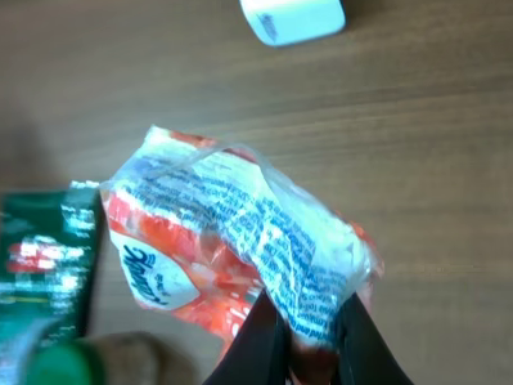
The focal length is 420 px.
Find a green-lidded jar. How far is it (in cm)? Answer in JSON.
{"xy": [113, 359], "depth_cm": 33.3}
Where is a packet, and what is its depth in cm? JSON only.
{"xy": [36, 287], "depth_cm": 42.2}
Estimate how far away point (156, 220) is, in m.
0.09
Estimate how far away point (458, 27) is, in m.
0.37
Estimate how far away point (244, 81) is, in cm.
43.2
